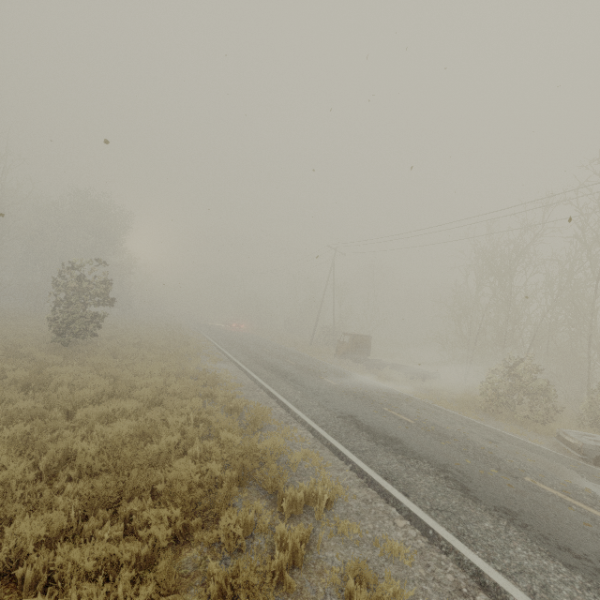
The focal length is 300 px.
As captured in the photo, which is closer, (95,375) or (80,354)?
(95,375)

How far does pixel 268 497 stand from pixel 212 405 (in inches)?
207

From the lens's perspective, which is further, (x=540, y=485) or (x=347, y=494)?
(x=540, y=485)

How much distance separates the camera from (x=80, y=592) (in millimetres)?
3266

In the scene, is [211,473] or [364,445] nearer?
[211,473]

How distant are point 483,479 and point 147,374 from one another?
457 inches

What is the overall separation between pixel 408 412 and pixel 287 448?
5.87 metres

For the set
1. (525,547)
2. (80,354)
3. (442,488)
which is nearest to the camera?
(525,547)

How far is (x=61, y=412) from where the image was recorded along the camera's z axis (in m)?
7.82

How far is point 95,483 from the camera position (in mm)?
4773

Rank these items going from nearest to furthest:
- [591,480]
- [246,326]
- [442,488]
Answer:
[442,488], [591,480], [246,326]

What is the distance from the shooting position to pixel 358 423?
31.6 feet

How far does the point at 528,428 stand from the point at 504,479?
676 centimetres

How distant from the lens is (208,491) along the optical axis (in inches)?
219

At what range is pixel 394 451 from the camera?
7.81 meters

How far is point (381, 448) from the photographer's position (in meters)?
7.91

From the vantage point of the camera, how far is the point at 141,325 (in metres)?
31.2

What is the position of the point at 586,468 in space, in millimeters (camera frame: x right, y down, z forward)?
(8092, 4755, 8477)

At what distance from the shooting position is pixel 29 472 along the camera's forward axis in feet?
17.5

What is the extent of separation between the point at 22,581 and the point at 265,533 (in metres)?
2.96

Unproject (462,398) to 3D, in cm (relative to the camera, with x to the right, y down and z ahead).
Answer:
(805, 490, 1485)

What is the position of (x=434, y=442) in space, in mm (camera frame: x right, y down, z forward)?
(3878, 4122, 8648)

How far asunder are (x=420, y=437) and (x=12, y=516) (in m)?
9.04
